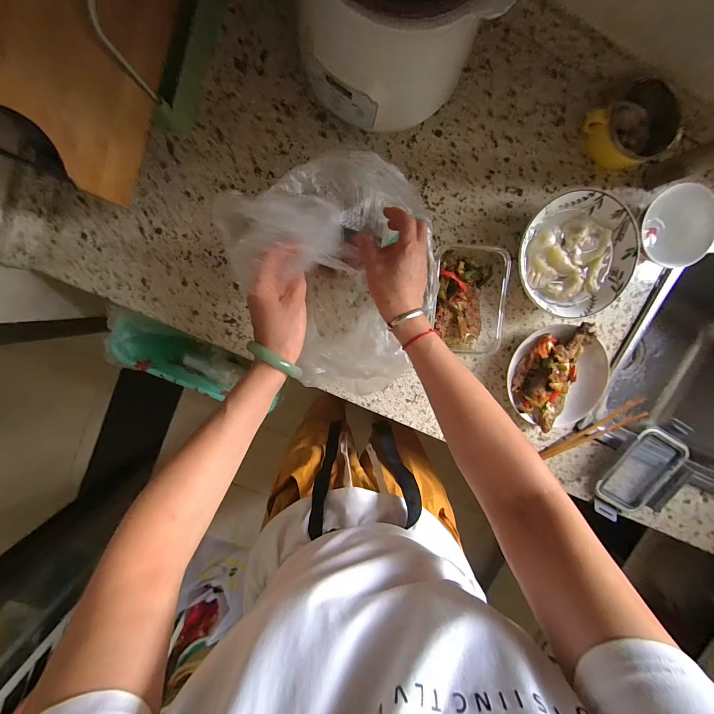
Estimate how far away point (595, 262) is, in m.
0.441
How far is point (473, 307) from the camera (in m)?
0.450
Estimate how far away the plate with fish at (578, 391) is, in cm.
50.5
